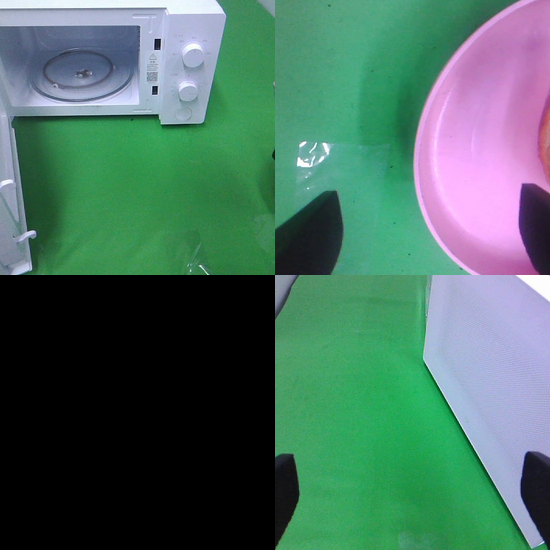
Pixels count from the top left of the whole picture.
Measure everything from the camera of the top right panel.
the shallow pink plate at (474,178)–the spot at pixel (548,49) distance (cm): 8.6
the shallow pink plate at (474,178) distance from lens (cm): 22.4
the spot at pixel (436,111) camera range (cm): 20.8
range to the spot at pixel (407,165) (cm): 23.0
the spot at pixel (472,126) depth value (cm): 21.6
estimated depth of the spot at pixel (548,49) (cm): 20.7
sensor-to-spot at pixel (490,89) distance (cm): 21.1
